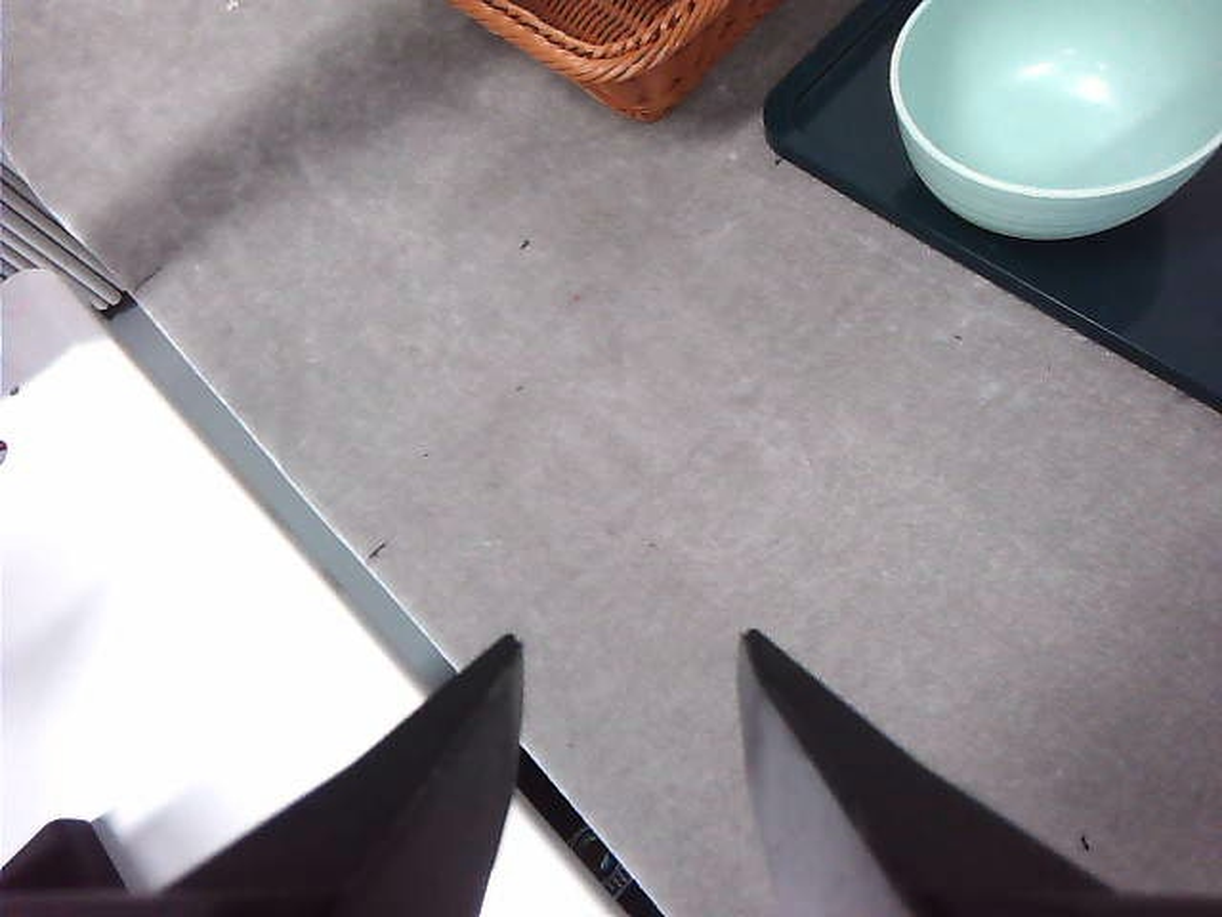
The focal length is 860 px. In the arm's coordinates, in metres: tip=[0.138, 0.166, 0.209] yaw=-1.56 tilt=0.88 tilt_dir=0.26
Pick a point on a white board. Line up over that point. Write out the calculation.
White board: pixel (172, 631)
Going straight down, the gripper lands at: (783, 800)
Error right in the picture ≈ -0.244 m
Error up in the picture ≈ 0.068 m
Picture right, in the arm's axes = (cos(yaw), sin(yaw)) = (cos(-1.56), sin(-1.56)) = (0.011, -1.000)
Picture up, in the arm's axes = (-sin(yaw), cos(yaw)) = (1.000, 0.011)
Move = error right × picture right + error up × picture up = -0.244 × (0.011, -1.000) + 0.068 × (1.000, 0.011) = (0.065, 0.245) m
New position = tip + move = (0.138, 0.166) + (0.065, 0.245) = (0.203, 0.411) m
Distance to move = √(0.065² + 0.245²) = 0.253 m
Lined up already (within 0.02 m)? 0.253 ≥ 0.02, so no
